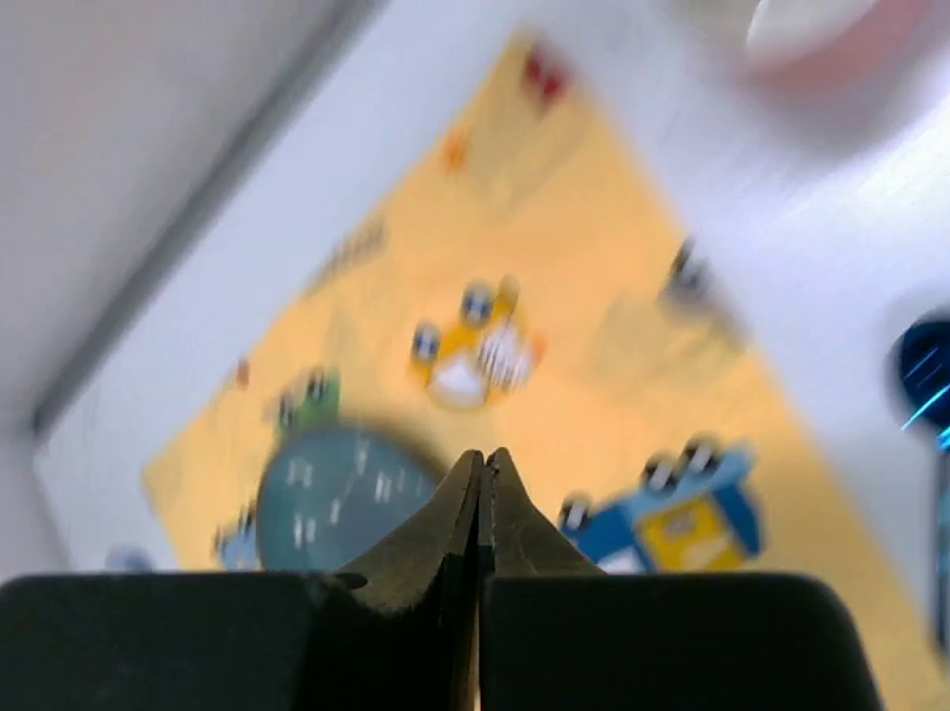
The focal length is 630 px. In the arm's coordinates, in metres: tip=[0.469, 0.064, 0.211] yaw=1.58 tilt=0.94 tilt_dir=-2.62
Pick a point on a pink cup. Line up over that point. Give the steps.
Pink cup: at (836, 32)
Going straight down, the gripper lands at: (707, 393)
Gap right in the picture ≈ 0.050 m
Gap up in the picture ≈ 0.148 m
Picture right, in the arm's axes = (cos(yaw), sin(yaw)) = (cos(1.58), sin(1.58)) = (-0.009, 1.000)
Picture up, in the arm's axes = (-sin(yaw), cos(yaw)) = (-1.000, -0.009)
Move = gap right · picture right + gap up · picture up = 0.050 · (-0.009, 1.000) + 0.148 · (-1.000, -0.009) = (-0.148, 0.049) m
New position = tip + move = (0.469, 0.064) + (-0.148, 0.049) = (0.321, 0.113) m
Distance to move = √((-0.148)² + 0.049²) = 0.156 m
Lined up before the move (within 0.02 m)? 0.156 ≥ 0.02, so no
